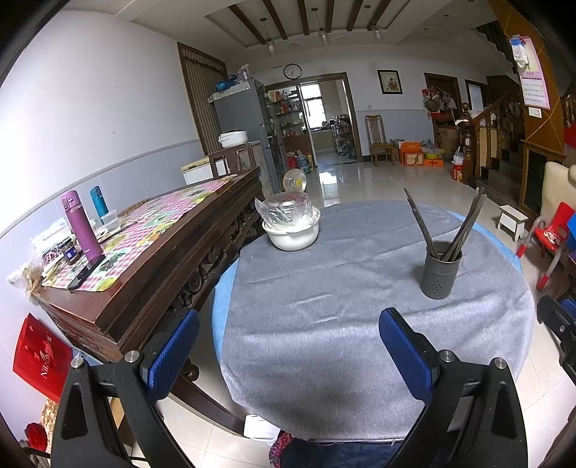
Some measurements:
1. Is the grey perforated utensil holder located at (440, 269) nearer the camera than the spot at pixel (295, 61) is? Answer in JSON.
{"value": true}
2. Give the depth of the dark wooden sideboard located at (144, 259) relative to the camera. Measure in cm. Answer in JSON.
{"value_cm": 37.9}
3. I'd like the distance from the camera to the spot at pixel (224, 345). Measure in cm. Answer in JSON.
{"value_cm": 40.4}
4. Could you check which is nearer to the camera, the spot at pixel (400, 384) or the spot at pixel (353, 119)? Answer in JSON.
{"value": "spot at pixel (400, 384)"}
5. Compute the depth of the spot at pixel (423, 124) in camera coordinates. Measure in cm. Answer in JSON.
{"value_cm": 351.8}
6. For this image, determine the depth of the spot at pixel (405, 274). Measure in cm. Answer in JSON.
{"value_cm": 46.9}
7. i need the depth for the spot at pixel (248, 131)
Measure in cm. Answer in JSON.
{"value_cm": 263.7}
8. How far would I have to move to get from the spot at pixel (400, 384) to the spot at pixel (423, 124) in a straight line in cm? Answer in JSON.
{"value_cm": 508.0}
